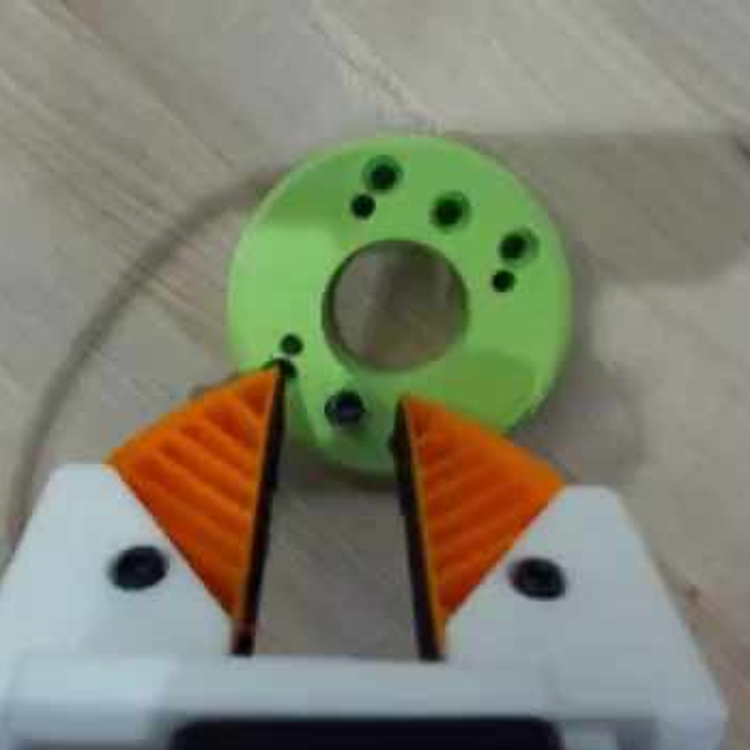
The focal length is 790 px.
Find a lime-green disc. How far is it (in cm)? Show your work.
Pixel: (400, 185)
Opposite edges: (232, 353), (559, 241)
Apparent span = sqrt((559 - 232)**2 + (353 - 241)**2) = 346 px
Actual span ~ 8.9 cm
Depth = focal length * actual span / apparent span = 790 * 8.9 / 346 = 20.3 cm
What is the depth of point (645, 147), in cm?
20.3
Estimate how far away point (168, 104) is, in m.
0.213
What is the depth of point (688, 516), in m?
0.222
